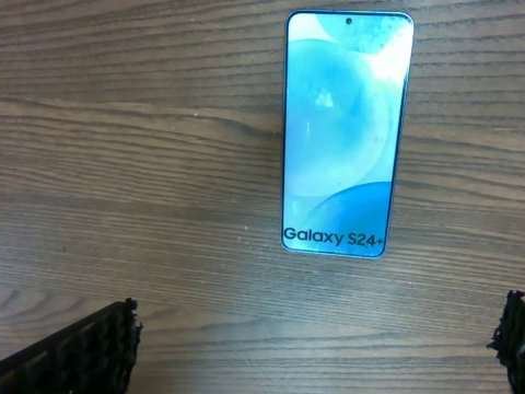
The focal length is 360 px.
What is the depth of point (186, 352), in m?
0.310
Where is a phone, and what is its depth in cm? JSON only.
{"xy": [348, 45], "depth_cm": 21.0}
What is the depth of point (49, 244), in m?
0.288
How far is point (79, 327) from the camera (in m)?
0.074
